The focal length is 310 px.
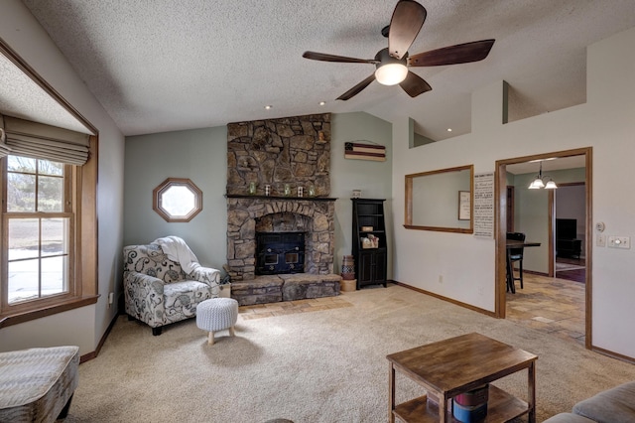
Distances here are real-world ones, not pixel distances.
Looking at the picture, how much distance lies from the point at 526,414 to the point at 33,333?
142 inches

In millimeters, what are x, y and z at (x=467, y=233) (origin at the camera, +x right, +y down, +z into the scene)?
(2218, 329, 4539)

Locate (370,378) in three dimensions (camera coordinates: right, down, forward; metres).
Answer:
(0.44, 1.37, 2.52)

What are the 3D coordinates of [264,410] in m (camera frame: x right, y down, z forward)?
(-0.37, 1.37, 2.12)

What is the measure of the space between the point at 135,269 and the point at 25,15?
9.49 ft

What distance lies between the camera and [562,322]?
3.92 m

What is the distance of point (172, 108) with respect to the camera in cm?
360

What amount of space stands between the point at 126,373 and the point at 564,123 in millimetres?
4989

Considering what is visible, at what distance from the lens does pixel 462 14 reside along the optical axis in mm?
2617

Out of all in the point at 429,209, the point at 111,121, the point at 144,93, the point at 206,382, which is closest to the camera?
the point at 206,382

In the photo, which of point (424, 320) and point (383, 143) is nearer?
point (424, 320)

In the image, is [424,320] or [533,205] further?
[533,205]

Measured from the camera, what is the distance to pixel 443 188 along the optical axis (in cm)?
640

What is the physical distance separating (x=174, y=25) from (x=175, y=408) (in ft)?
8.51

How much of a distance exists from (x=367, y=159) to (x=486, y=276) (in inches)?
112

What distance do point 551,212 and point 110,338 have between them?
8224 millimetres

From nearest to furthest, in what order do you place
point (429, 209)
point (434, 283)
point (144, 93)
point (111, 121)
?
1. point (144, 93)
2. point (111, 121)
3. point (434, 283)
4. point (429, 209)

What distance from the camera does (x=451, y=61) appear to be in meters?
2.52

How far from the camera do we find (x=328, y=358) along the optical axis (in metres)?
2.88

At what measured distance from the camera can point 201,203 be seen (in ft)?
15.8

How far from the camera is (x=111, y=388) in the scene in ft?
7.70

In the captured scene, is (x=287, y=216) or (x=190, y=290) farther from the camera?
(x=287, y=216)

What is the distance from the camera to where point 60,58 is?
2131 mm
